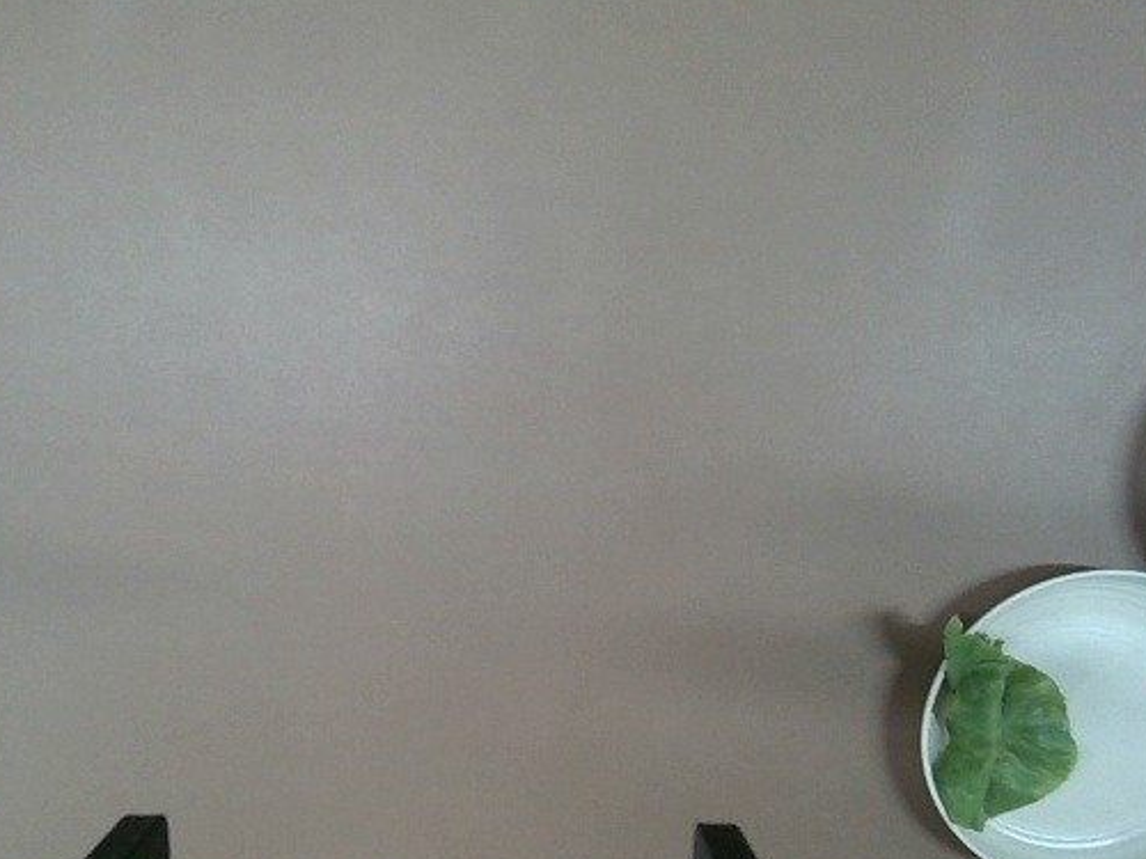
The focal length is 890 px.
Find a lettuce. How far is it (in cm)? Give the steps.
Position in the image: (1002, 736)
Endpoints: (943, 724), (1069, 724)
Span in the image = 1069 - 943 = 126 px
Actual span ≈ 7.5 cm
Depth = focal length · actual span / span in the image = 890 · 7.5 / 126 = 53.0 cm
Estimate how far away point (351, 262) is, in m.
0.54
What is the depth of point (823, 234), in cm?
51.4
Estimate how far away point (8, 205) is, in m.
0.56
